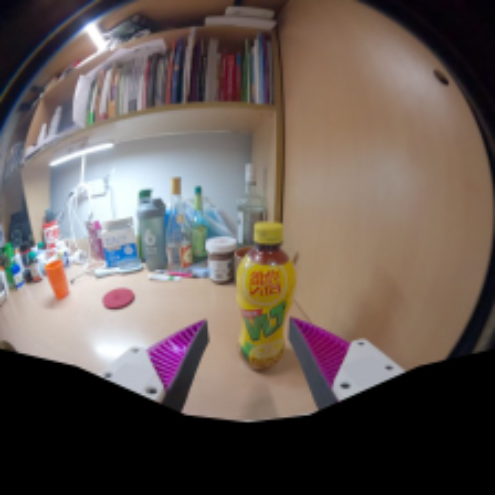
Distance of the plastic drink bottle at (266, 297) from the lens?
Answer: 198 mm.
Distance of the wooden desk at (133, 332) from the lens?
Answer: 288 mm.
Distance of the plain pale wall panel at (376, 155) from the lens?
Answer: 177 mm.
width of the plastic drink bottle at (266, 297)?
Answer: 59 mm.
